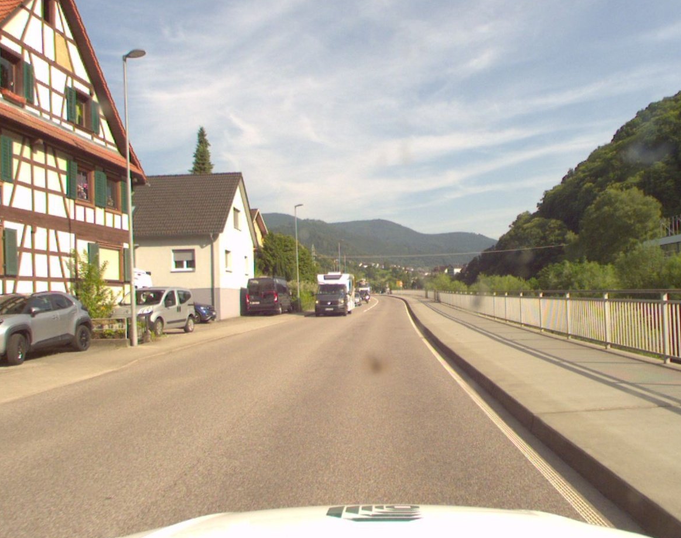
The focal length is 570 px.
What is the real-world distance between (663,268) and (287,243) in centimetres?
4489

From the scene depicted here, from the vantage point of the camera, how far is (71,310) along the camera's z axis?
14556mm

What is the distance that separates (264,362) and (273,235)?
183ft

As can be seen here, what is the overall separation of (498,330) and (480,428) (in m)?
11.8

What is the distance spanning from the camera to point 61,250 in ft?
58.2

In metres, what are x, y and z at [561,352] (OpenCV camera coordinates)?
(4.52, 1.67, 11.31)

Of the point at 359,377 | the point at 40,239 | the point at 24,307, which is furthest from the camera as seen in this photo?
the point at 40,239

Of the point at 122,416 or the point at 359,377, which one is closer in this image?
the point at 122,416

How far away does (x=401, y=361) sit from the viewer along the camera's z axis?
41.1 feet

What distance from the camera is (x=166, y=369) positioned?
11.8m

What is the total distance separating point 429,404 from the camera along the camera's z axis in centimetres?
766

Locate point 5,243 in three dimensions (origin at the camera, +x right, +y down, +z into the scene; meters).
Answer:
(-8.76, -0.63, 15.37)

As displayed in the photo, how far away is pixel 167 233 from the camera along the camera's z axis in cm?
3260

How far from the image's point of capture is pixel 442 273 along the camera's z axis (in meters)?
60.8

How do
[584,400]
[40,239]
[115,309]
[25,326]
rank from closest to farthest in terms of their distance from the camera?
1. [584,400]
2. [25,326]
3. [40,239]
4. [115,309]

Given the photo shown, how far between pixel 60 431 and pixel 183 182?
1255 inches

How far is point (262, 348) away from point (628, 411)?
447 inches

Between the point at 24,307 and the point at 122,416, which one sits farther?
the point at 24,307

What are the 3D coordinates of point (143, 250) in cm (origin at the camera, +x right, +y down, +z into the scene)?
(-1121, -102, 3302)

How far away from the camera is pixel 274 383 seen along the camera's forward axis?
31.8ft

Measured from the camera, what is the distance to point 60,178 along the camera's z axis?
1787cm

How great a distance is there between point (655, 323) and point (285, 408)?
6.38 metres
